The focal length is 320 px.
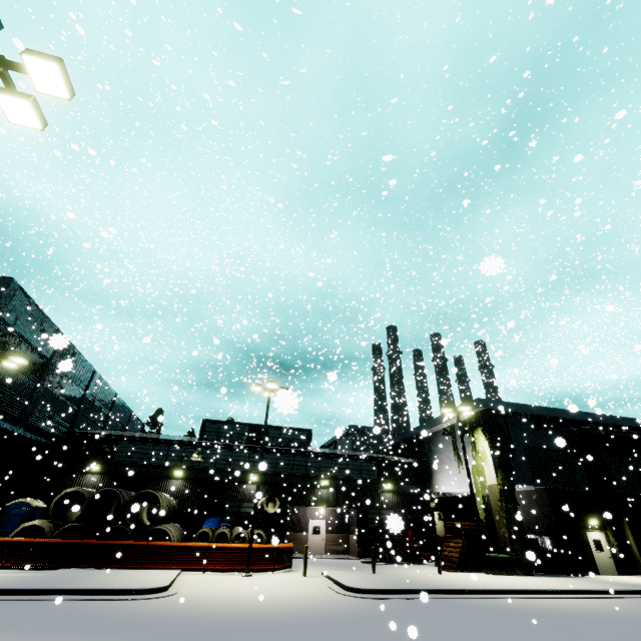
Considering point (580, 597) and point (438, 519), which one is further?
point (438, 519)

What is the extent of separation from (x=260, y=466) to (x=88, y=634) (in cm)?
795

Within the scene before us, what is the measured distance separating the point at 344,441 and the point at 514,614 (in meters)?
46.0

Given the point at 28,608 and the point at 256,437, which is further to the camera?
the point at 256,437

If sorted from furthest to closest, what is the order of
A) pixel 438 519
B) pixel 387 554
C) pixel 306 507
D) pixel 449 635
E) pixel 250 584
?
pixel 438 519
pixel 306 507
pixel 387 554
pixel 250 584
pixel 449 635

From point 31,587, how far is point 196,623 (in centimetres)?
683

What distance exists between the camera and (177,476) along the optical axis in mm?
25609

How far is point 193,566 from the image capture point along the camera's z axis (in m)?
16.3

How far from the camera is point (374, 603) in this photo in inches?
488

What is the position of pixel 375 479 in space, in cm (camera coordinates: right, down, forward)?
(499, 1453, 2933)

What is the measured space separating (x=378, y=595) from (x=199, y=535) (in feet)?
44.1

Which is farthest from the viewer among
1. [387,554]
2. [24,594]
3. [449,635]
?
[387,554]

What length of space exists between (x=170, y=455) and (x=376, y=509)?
18106mm

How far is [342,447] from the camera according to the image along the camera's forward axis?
56875mm

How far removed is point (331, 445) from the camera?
62750 mm

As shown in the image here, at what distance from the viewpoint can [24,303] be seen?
22438mm

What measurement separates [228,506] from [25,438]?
15.2m

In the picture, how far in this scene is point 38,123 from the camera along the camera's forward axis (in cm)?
716

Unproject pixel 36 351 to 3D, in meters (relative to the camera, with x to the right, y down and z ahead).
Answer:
(-21.69, 2.33, 24.48)

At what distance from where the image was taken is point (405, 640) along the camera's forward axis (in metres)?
8.59

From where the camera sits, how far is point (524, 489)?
24.3m

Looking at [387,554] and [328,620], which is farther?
[387,554]

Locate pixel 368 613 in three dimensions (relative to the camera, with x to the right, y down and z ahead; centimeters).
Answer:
(163, 1003, 1098)
